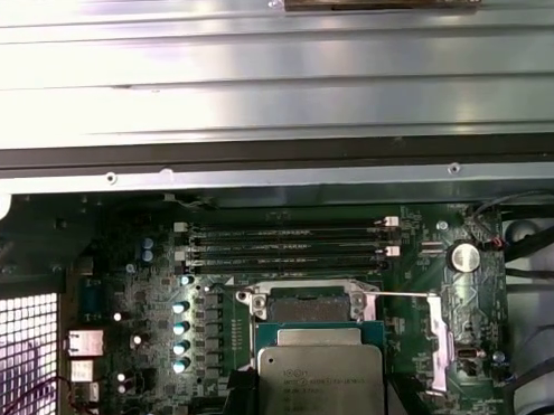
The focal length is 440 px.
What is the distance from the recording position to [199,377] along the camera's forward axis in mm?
317

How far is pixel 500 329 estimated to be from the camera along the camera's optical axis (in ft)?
1.00

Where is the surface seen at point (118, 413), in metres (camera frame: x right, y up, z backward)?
(-0.112, -0.146, -0.311)

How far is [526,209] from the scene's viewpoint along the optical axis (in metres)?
0.33

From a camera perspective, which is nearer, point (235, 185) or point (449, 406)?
point (235, 185)

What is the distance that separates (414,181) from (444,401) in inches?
8.05

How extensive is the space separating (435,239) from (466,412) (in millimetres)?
124

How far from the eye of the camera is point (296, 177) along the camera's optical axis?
17.8 centimetres

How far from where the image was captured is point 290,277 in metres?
0.32

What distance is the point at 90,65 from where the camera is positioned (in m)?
0.36

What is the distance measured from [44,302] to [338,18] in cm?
29.8

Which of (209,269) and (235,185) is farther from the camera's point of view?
(209,269)

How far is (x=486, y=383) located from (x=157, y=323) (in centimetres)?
24.0

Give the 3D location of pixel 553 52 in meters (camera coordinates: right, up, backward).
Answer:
(0.219, 0.123, -0.341)

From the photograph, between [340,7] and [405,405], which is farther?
[340,7]

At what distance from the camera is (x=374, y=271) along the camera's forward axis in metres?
0.32

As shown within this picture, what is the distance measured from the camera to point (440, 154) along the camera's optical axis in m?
0.17
